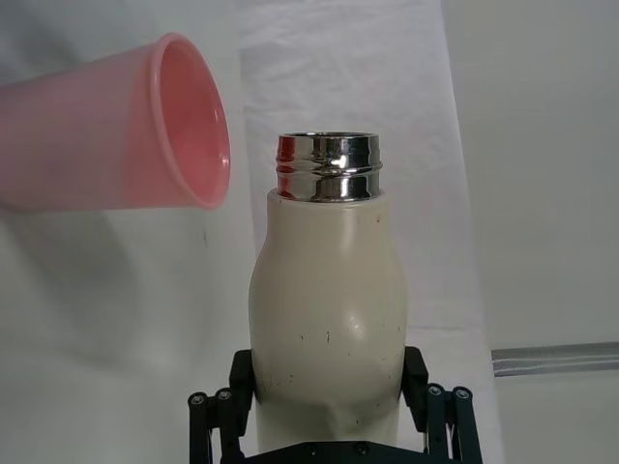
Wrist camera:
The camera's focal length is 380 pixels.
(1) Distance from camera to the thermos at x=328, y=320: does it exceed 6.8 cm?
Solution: yes
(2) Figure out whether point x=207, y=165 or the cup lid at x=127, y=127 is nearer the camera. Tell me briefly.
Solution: That's the cup lid at x=127, y=127.
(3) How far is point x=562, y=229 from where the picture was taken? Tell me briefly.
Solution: It's roughly 73.6 cm from the lens.
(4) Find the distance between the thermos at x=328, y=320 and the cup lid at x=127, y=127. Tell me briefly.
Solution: About 9.2 cm.
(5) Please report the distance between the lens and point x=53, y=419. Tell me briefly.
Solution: Depth: 16.7 cm.
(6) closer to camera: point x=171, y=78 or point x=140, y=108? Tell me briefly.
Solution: It looks like point x=140, y=108 is nearer.
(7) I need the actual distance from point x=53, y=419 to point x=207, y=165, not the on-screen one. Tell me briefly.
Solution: Approximately 13.2 cm.
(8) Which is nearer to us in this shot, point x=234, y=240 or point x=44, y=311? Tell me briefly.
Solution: Point x=44, y=311.
